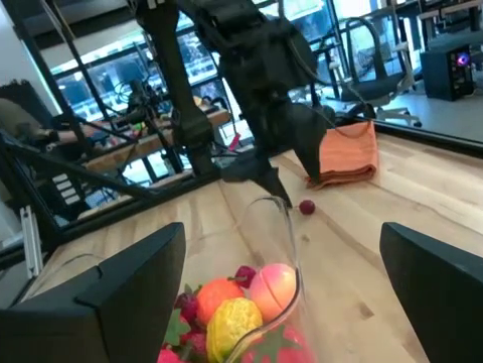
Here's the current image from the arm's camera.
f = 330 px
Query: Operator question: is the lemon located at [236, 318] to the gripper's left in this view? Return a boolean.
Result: true
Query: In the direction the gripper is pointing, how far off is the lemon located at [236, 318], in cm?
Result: roughly 11.8 centimetres
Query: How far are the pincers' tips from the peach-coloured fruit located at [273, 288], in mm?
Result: roughly 204 millimetres
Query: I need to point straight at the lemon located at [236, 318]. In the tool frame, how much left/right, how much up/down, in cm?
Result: 3.1 centimetres left, 14.7 centimetres down
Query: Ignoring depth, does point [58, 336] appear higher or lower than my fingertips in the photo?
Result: lower
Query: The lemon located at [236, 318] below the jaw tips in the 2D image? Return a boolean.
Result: true
